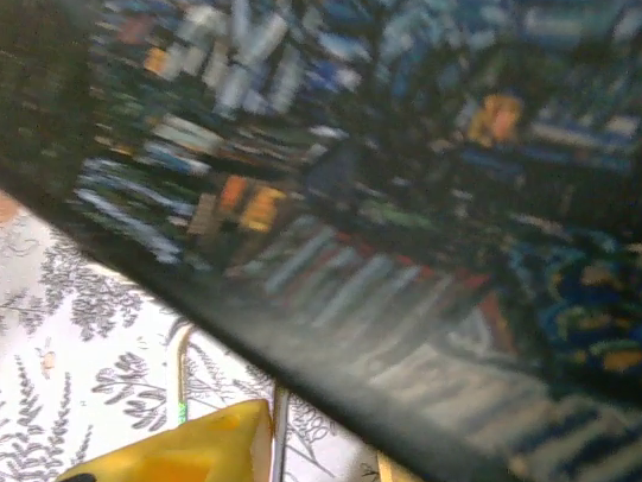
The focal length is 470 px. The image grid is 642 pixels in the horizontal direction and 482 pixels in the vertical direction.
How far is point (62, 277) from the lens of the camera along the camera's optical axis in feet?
0.699

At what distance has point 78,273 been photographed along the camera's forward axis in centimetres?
20.7

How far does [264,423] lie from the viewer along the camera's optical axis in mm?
85

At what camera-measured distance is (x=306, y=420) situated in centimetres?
13.2

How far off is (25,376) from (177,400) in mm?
100

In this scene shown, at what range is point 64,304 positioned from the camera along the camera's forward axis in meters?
0.207

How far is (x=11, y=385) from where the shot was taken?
0.703 ft

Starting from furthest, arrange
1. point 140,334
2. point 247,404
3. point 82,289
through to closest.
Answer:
point 82,289
point 140,334
point 247,404

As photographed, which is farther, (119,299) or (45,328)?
(45,328)

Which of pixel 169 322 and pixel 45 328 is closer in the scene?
pixel 169 322

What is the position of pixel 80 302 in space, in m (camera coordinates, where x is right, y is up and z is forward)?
(-0.106, -0.027, 0.201)

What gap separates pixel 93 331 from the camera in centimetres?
19.2

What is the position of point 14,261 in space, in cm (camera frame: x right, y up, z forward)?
(-16.1, -1.1, 24.0)

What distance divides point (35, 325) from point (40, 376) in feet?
0.085

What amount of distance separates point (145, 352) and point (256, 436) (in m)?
0.111

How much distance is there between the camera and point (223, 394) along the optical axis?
0.150m

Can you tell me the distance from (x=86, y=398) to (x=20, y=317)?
0.071 meters

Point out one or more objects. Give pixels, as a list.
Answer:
- shackle (278, 448)
